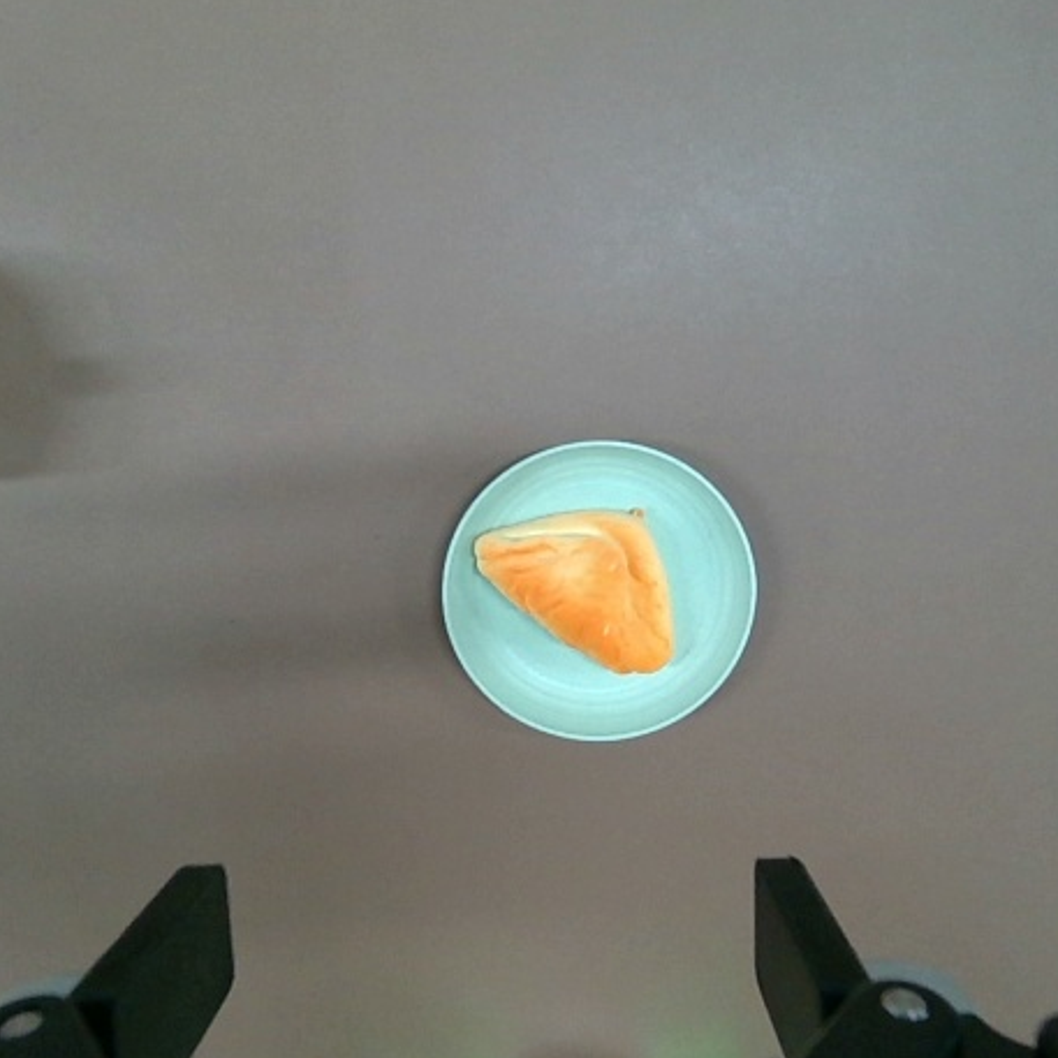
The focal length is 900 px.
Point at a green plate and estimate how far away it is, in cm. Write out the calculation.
Position in the image: (533, 674)
Edge pixels: (443, 590), (755, 590)
Span in the image = 755 - 443 = 312 px
Physical span ≈ 20.3 cm
Depth = focal length · physical span / span in the image = 900 · 20.3 / 312 = 58.6 cm
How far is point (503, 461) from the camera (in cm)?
57.3
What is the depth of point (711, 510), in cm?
57.1
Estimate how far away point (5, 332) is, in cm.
55.5
